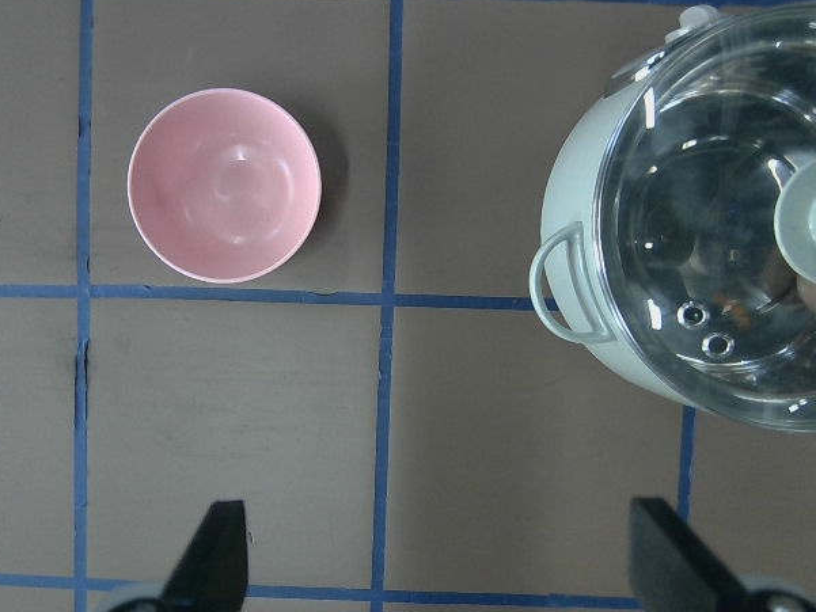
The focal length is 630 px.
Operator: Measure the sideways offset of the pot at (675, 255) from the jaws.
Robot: 19.0 cm to the right.
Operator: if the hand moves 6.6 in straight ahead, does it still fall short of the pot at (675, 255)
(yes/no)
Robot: Yes.
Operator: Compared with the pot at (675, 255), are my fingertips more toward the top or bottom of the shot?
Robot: Bottom.
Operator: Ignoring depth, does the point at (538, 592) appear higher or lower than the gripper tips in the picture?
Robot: Lower.
